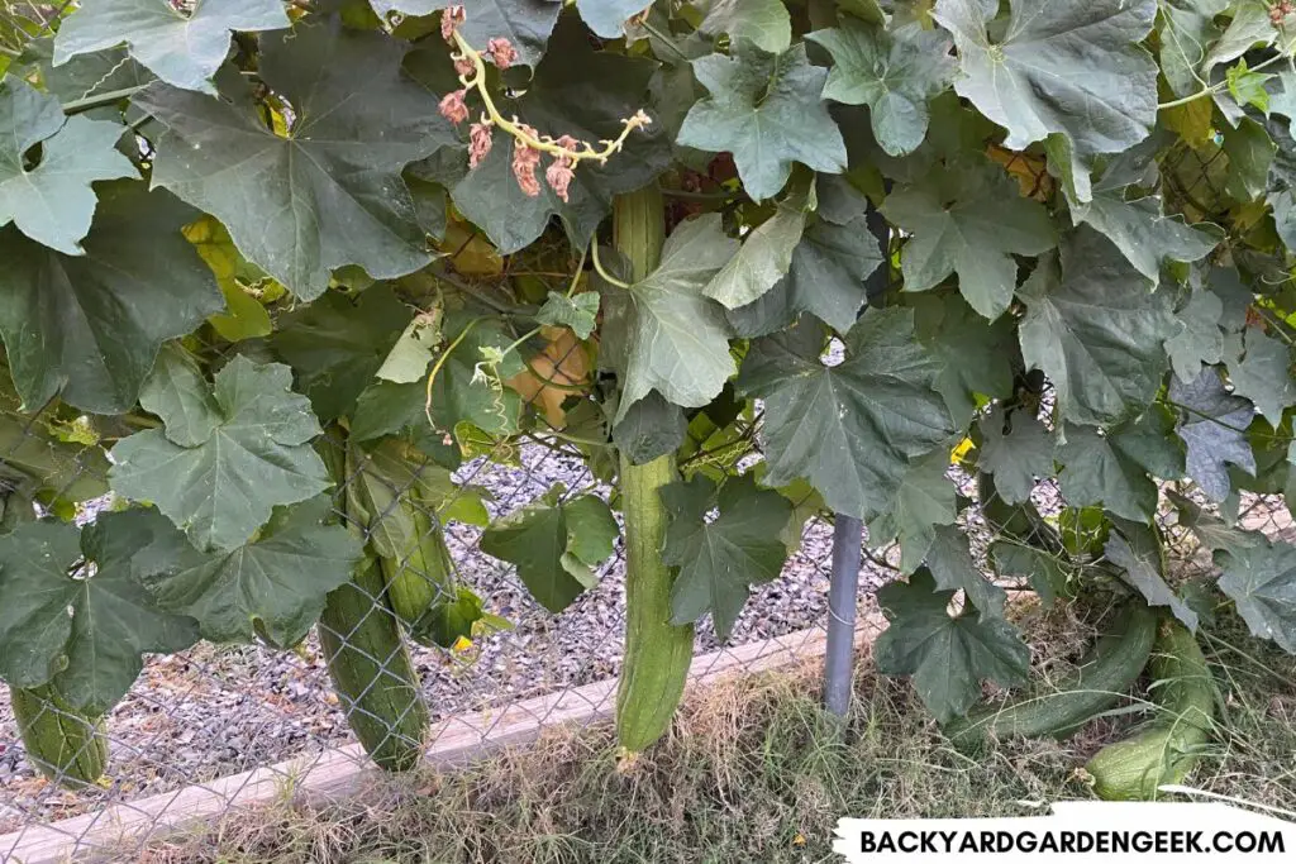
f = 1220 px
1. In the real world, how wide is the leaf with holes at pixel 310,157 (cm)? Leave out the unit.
27.6
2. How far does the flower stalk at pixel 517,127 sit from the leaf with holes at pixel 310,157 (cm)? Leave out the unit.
19.1
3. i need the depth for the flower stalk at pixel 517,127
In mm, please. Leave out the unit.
1004
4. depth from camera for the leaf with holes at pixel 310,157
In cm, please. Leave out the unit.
105.6
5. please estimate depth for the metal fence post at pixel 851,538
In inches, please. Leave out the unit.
63.7
